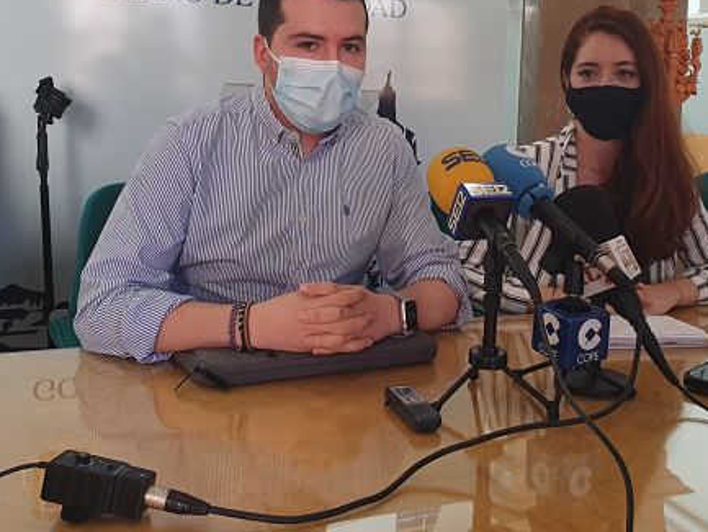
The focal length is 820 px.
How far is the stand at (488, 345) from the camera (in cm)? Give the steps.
Opposite edges: (488, 242), (558, 418)
True size across the line of sight ≈ 22.0 cm
Size in pixels = √((558 - 488)² + (418 - 242)²) = 189 px
Distance = focal length × true size / size in pixels = 820 × 22.0 / 189 = 95.4 cm
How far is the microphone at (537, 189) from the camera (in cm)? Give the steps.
Opposite edges: (485, 150), (633, 280)
True size across the line of sight ≈ 23.8 cm
Size in pixels = √((633 - 485)² + (280 - 150)²) = 197 px
Distance = focal length × true size / size in pixels = 820 × 23.8 / 197 = 99.1 cm
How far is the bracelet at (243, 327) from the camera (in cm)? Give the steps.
Opposite edges: (244, 303), (244, 351)
True size across the line of sight ≈ 6.1 cm
Size in pixels = 351 - 303 = 48 px
Distance = focal length × true size / size in pixels = 820 × 6.1 / 48 = 104.2 cm
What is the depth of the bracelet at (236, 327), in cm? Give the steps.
Opposite edges: (238, 303), (237, 350)
True size across the line of sight ≈ 5.9 cm
Size in pixels = √((238 - 237)² + (350 - 303)²) = 47 px
Distance = focal length × true size / size in pixels = 820 × 5.9 / 47 = 102.9 cm
